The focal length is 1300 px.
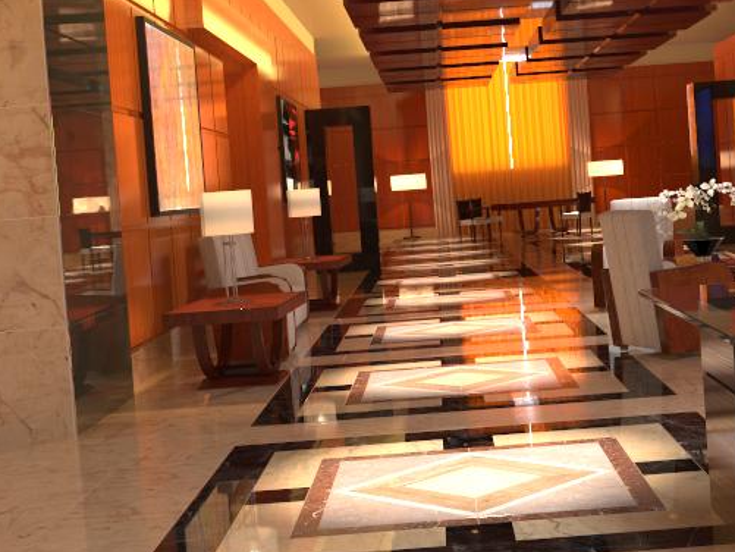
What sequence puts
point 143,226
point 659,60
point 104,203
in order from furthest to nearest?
point 659,60 → point 143,226 → point 104,203

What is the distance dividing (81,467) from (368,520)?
200 centimetres

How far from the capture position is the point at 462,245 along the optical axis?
25.4m

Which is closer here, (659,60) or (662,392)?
(662,392)

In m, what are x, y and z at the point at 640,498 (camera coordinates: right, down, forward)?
(1.01, 0.82, 4.80)

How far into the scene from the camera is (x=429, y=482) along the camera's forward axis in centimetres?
537

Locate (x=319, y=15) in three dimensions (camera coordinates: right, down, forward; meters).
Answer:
(-0.80, -4.34, 21.62)

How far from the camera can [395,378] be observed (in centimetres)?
838

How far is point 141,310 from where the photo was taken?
9062 mm

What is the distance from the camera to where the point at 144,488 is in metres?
5.73

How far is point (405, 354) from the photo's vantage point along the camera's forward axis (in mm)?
9510

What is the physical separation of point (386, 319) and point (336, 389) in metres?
4.13

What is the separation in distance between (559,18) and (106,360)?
427 inches

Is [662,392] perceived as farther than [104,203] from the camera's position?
No

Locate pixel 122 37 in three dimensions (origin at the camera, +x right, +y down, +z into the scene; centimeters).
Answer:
(-168, -164, 901)

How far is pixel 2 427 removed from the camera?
7183 mm

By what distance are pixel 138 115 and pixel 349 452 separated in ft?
13.8

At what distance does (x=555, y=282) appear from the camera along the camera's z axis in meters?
14.9

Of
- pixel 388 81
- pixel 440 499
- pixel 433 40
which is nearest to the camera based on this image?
pixel 440 499

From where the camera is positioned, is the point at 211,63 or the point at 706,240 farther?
the point at 211,63

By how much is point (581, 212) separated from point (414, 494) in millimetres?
20756

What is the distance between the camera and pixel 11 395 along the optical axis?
7.17 meters

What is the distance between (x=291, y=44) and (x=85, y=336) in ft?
44.4
